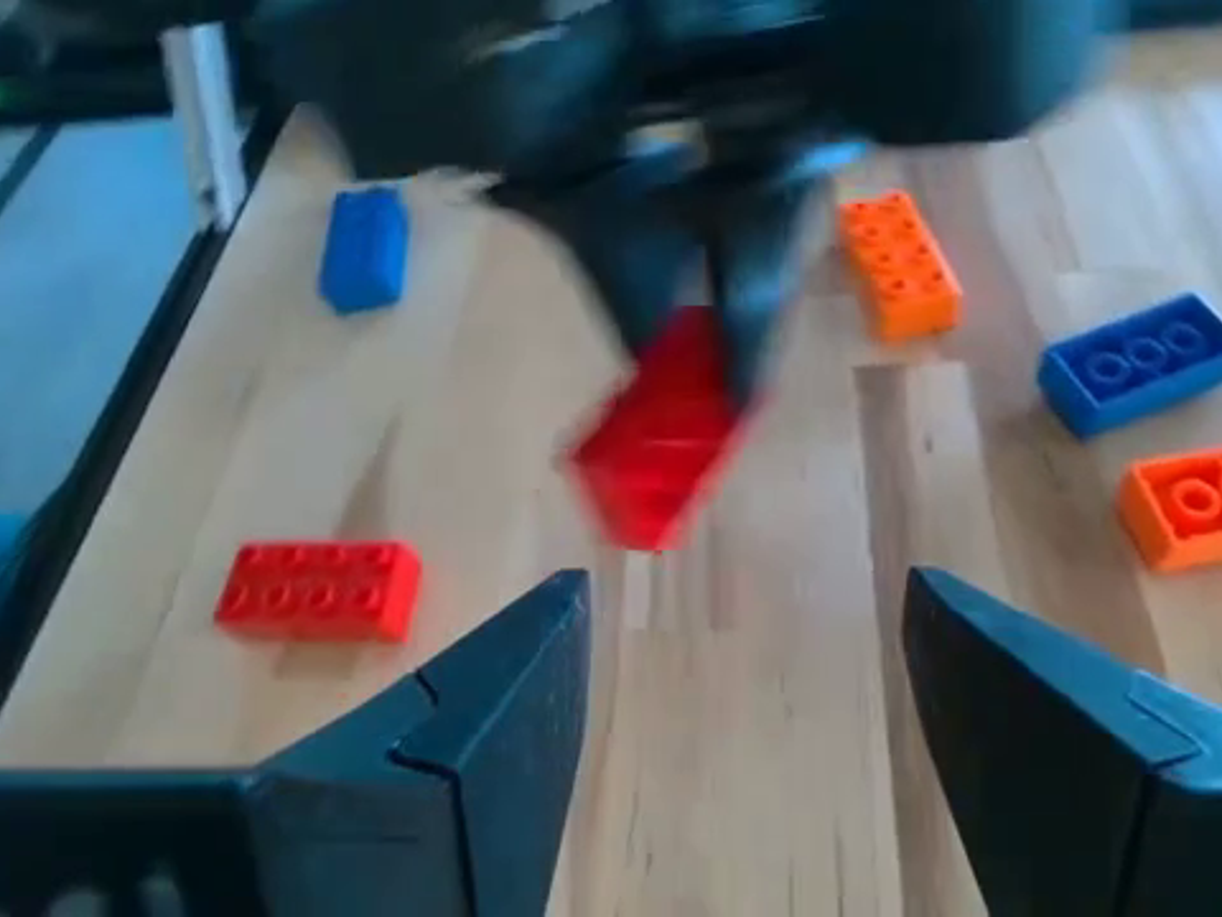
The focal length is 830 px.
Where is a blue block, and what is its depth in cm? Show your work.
Location: (1162, 355)
Edge pixels: (1127, 319), (1161, 409)
Size in pixels = sqrt((1161 - 1127)^2 + (409 - 319)^2) = 96 px
Physical size ≈ 3.6 cm
Depth = focal length * physical size / size in pixels = 830 * 3.6 / 96 = 31.1 cm
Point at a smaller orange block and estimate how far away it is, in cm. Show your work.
Location: (897, 255)
Edge pixels: (861, 279), (940, 251)
Size in pixels = sqrt((940 - 861)^2 + (279 - 251)^2) = 84 px
Physical size ≈ 3.4 cm
Depth = focal length * physical size / size in pixels = 830 * 3.4 / 84 = 33.6 cm
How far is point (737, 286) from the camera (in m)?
0.199
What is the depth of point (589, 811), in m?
0.254
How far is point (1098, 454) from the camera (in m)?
0.303
